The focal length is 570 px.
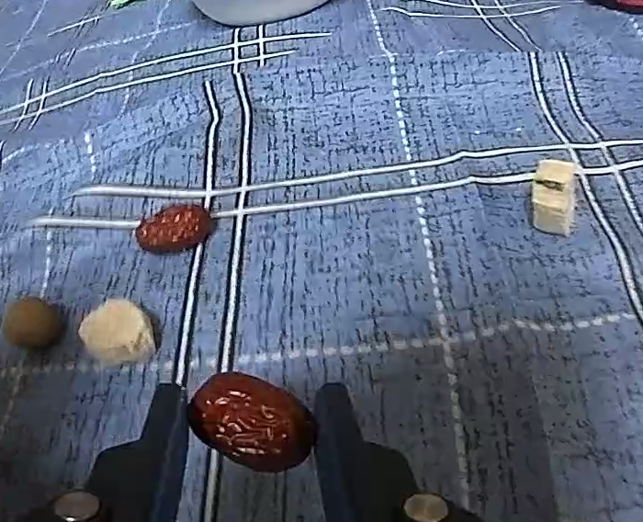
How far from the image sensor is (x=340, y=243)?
0.645ft

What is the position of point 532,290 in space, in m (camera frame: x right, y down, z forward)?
(0.066, 0.009, 0.169)

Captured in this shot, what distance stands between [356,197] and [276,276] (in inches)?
1.78

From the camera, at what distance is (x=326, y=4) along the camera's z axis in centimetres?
32.6

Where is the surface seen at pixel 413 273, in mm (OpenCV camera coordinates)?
(30, 4, 182)

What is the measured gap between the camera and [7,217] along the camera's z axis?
244mm

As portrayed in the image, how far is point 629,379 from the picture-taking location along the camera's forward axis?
0.141m

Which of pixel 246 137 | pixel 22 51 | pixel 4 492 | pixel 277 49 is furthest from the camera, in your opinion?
pixel 22 51

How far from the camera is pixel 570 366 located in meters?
0.149

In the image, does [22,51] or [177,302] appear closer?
[177,302]

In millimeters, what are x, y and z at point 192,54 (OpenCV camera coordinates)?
(-74, -122, 313)

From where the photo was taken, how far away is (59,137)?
11.10 inches

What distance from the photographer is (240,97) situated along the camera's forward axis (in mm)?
238

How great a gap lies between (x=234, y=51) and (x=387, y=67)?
109 mm

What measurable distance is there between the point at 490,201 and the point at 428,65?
7.6cm

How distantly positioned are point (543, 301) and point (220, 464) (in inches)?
4.21

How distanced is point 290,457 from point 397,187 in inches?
4.99

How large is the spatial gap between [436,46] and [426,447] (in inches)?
7.46

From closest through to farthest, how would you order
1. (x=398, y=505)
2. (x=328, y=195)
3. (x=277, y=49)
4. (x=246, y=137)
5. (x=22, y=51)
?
(x=398, y=505) → (x=328, y=195) → (x=246, y=137) → (x=277, y=49) → (x=22, y=51)

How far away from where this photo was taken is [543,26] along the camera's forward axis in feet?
0.896

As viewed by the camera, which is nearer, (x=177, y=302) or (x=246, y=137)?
(x=177, y=302)

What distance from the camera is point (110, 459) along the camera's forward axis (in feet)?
0.281

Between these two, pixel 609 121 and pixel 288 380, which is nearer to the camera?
pixel 288 380
